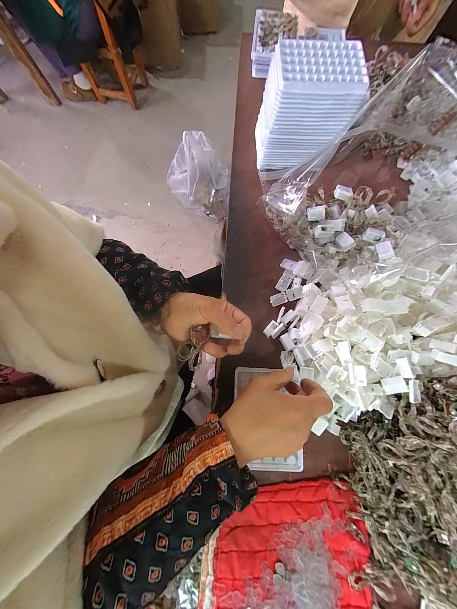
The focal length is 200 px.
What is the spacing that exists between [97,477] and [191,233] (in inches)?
46.08

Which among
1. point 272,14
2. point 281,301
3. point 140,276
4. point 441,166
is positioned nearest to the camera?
point 140,276

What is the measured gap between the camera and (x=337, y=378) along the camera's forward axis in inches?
11.08

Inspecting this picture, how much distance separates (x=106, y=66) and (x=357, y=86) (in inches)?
76.34

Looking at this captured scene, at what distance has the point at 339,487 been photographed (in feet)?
0.913

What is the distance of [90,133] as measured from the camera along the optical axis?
1.301m

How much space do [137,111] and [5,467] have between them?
1877 mm

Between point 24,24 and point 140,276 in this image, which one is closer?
point 140,276

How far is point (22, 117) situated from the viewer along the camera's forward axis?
4.421 feet

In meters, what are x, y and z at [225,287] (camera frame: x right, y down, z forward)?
(-0.005, -0.029, 0.349)

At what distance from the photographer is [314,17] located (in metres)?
0.513

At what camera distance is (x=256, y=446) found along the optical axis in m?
0.202

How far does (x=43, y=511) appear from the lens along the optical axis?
0.487 ft

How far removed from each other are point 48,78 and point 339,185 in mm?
2110

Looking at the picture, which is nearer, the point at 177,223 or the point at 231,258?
the point at 231,258

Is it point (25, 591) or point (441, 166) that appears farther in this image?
point (441, 166)

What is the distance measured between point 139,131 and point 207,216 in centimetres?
79.0

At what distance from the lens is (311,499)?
279 millimetres

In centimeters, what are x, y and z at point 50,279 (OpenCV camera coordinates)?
(-16.0, -2.2, 17.9)

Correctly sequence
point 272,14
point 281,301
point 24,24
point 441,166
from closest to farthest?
point 281,301
point 441,166
point 272,14
point 24,24

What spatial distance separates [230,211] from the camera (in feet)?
1.241

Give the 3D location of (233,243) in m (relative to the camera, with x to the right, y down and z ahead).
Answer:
(0.008, -0.112, 0.367)

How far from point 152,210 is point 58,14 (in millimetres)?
949
